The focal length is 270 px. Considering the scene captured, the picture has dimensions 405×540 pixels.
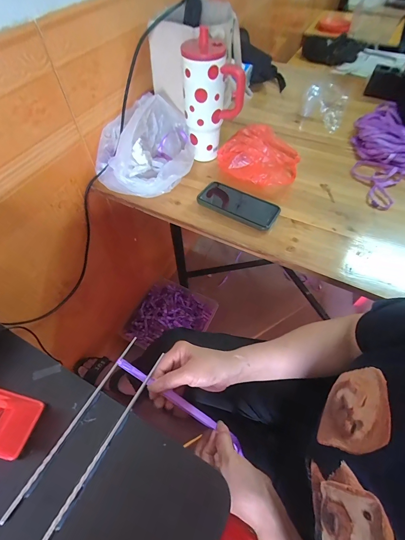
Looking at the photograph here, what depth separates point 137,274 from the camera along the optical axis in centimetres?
101.1

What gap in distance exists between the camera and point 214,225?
1.759ft

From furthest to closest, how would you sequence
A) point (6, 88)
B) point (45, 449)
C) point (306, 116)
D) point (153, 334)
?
point (153, 334)
point (306, 116)
point (6, 88)
point (45, 449)

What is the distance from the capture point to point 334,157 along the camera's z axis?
0.665 m

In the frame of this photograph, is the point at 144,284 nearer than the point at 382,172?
No

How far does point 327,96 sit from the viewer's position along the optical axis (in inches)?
29.13

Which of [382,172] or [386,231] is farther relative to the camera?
[382,172]

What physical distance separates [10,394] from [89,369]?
0.559 metres

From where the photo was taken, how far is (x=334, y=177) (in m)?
0.615

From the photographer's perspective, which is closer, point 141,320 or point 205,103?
point 205,103

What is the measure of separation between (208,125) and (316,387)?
566 mm

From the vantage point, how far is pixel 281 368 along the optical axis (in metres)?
0.400

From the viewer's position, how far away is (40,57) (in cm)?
43.8

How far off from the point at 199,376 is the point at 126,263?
2.183ft

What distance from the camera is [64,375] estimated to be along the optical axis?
1.180 feet

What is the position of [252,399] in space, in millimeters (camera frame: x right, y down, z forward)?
(89, 231, 477)

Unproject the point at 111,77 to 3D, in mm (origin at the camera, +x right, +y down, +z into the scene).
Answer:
(-198, -417, 582)

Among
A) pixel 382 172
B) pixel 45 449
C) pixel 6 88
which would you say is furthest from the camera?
pixel 382 172

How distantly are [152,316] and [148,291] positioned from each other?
105 mm

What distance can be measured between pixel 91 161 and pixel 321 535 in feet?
2.341

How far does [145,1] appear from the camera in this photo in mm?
544

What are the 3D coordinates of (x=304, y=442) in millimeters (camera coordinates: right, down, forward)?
(169, 286, 445)

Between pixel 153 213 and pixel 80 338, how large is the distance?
593 millimetres
